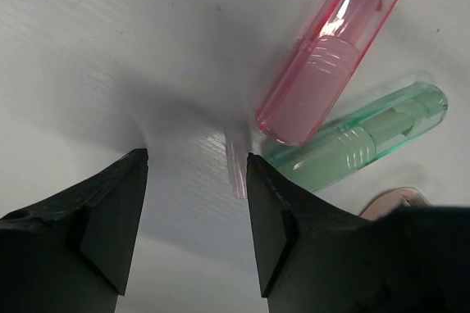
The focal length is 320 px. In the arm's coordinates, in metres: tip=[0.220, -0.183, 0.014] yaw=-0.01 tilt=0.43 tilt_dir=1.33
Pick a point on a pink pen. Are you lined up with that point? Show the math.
Pink pen: pixel (330, 50)
Where the gripper would land: (193, 154)
Gap right in the picture ≈ 0.052 m
Gap up in the picture ≈ 0.053 m
Picture right, in the arm's axes = (cos(yaw), sin(yaw)) = (cos(-0.01), sin(-0.01)) = (1.000, -0.010)
Picture up, in the arm's axes = (-sin(yaw), cos(yaw)) = (0.010, 1.000)
Move = gap right * picture right + gap up * picture up = 0.052 * (1.000, -0.010) + 0.053 * (0.010, 1.000) = (0.053, 0.052) m
Goal = tip + move = (0.220, -0.183) + (0.053, 0.052) = (0.273, -0.131) m
Distance to move = sqrt(0.053^2 + 0.052^2) = 0.074 m
Lined up (within 0.02 m)? 0.074 >= 0.02, so no
